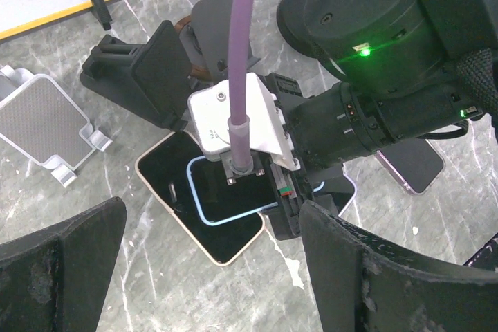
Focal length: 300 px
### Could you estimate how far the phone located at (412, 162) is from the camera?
39.5 cm

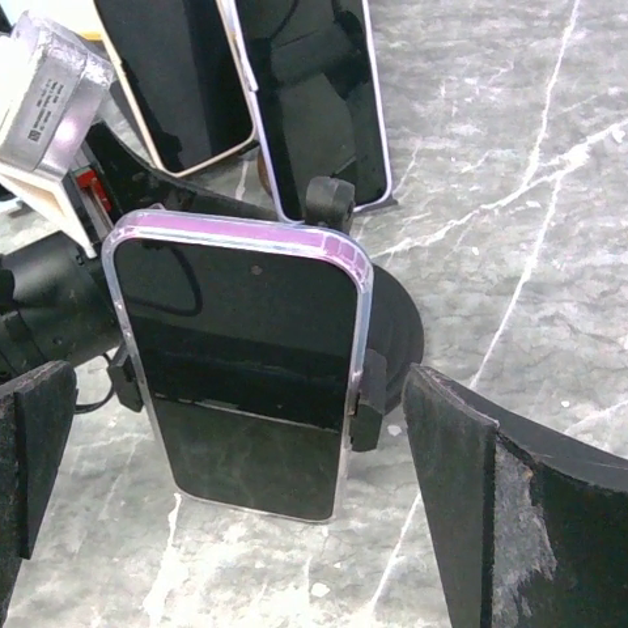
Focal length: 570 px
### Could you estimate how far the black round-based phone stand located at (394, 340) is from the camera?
33.2 cm

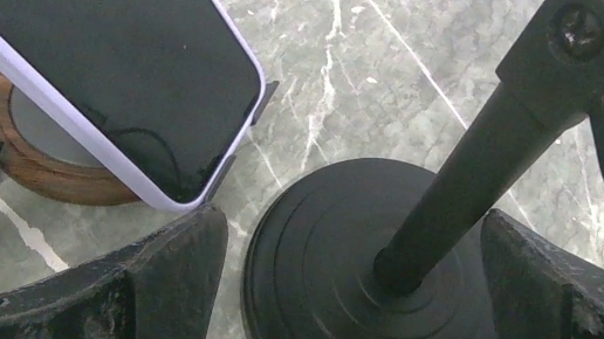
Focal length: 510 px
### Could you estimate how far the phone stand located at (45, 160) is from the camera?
18.8 cm

